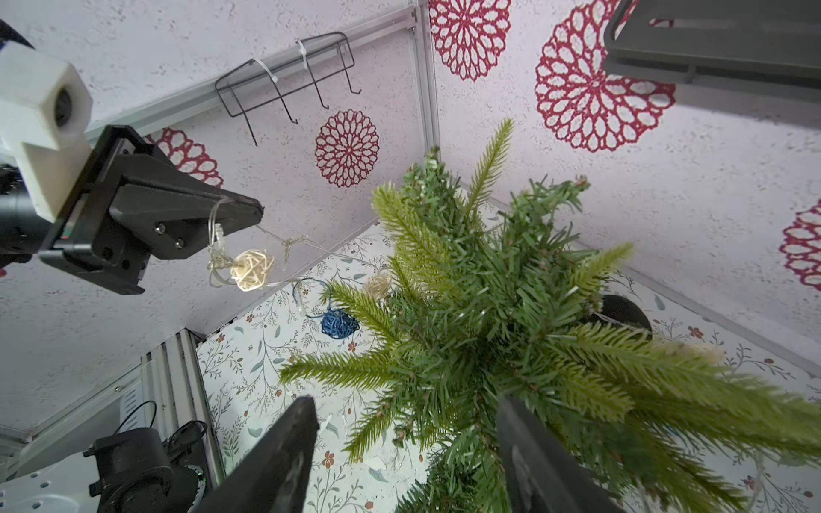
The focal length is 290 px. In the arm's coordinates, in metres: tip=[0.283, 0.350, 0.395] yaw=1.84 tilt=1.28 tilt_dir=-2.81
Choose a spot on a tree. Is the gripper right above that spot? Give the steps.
Tree: pixel (480, 325)
Going straight down, the gripper lands at: (453, 502)
Offset right in the picture ≈ 0.033 m
Offset up in the picture ≈ 0.067 m
Picture right, in the arm's axes = (cos(yaw), sin(yaw)) = (cos(1.84), sin(1.84)) = (-0.266, 0.964)
Picture up, in the arm's axes = (-sin(yaw), cos(yaw)) = (-0.964, -0.266)
Move = offset right × picture right + offset up × picture up = 0.033 × (-0.266, 0.964) + 0.067 × (-0.964, -0.266) = (-0.073, 0.014) m
Target = tip + move = (0.283, 0.350) + (-0.073, 0.014) = (0.210, 0.364) m
Distance to move = √((-0.073)² + 0.014²) = 0.074 m
Lined up (within 0.02 m)? 0.074 ≥ 0.02, so no
